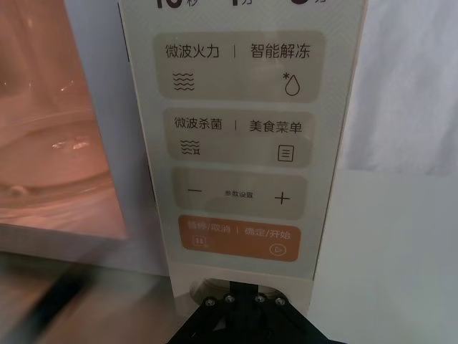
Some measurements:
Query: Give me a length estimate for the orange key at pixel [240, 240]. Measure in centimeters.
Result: approximately 5.8 centimeters
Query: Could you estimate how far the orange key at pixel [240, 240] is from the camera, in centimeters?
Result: approximately 13.7 centimeters
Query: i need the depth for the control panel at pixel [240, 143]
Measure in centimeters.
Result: approximately 11.0 centimeters
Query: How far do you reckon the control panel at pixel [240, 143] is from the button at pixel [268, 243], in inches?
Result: approximately 2.1 inches
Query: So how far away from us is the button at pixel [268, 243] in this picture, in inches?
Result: approximately 5.3 inches
